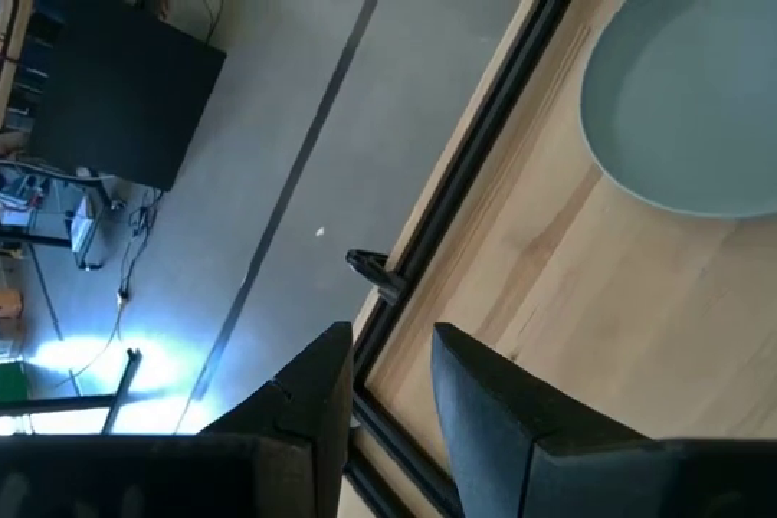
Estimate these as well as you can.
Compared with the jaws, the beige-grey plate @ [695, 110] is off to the right.
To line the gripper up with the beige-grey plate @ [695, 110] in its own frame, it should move 21.9 centimeters right and 4.6 centimeters up.
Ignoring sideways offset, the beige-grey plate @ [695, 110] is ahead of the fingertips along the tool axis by 23.2 centimeters.
